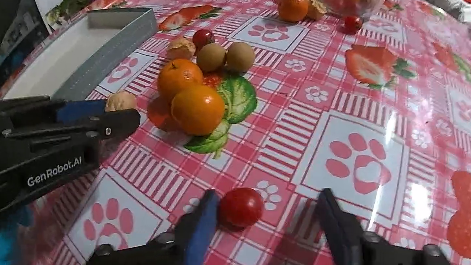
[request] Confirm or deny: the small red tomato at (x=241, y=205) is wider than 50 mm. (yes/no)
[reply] No.
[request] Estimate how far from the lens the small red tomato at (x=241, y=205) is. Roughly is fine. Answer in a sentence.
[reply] I'd say 107 mm.
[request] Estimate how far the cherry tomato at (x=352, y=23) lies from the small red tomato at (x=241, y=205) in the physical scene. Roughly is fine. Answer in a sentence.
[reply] That's roughly 244 mm.
